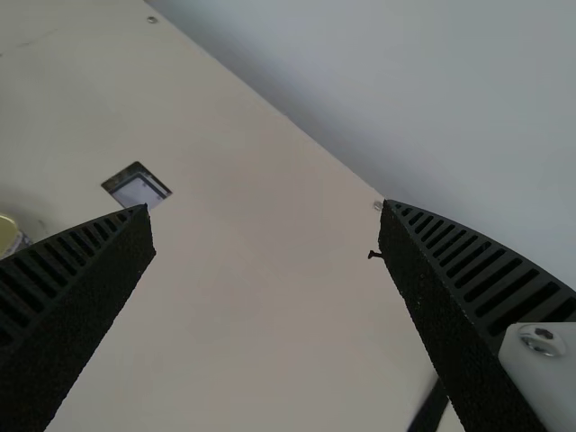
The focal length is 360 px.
<question>distance from camera to the spot at pixel (45, 319)?</question>
<answer>~7.0 cm</answer>
<question>distance from camera to the spot at pixel (453, 295)?</question>
<answer>~7.6 cm</answer>
<question>distance from camera to the spot at pixel (172, 346)?</question>
<answer>~34.3 cm</answer>
<question>distance from camera to the spot at pixel (358, 78)?</question>
<answer>~46.9 cm</answer>
<question>distance from camera to the spot at pixel (210, 266)?</question>
<answer>~38.9 cm</answer>
